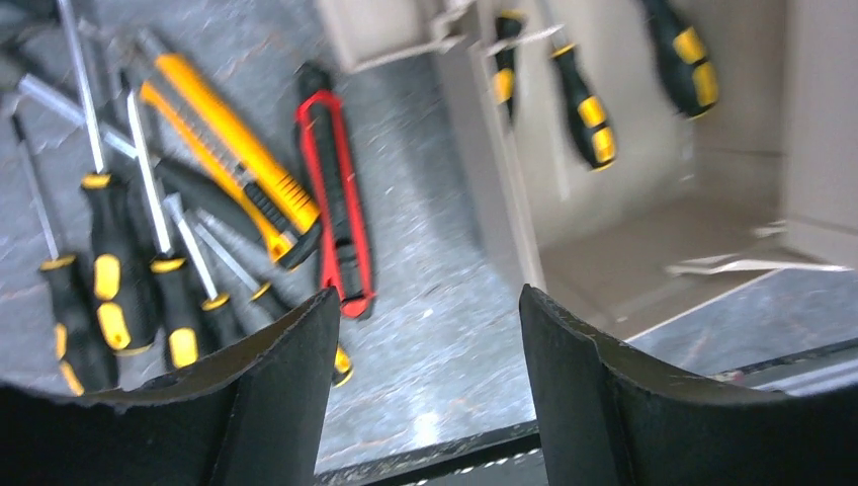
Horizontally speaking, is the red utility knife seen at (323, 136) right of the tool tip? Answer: No.
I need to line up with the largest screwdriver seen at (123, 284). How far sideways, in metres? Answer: 0.164 m to the left.
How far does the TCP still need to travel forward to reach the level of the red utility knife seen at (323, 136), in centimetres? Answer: 12.6 cm.
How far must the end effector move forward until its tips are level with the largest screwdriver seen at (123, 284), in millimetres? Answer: 51 mm.
